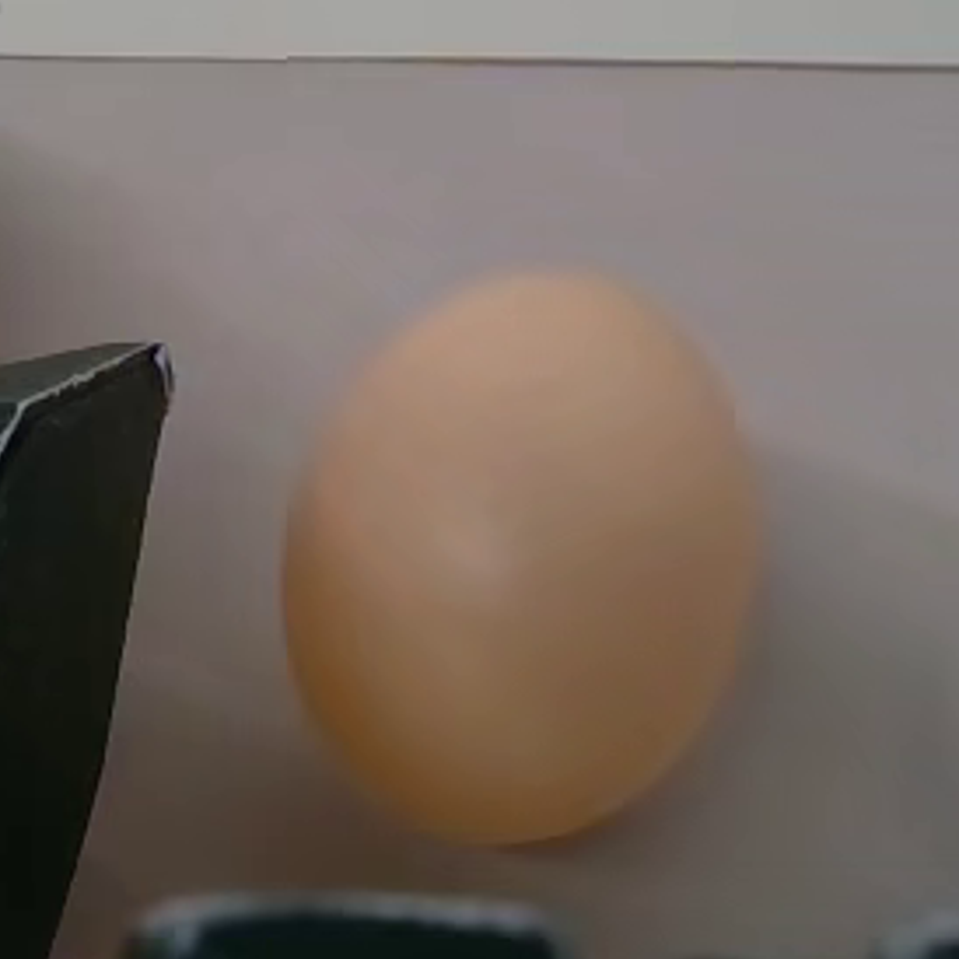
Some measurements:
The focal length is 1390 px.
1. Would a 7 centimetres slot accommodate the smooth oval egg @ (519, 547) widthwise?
yes
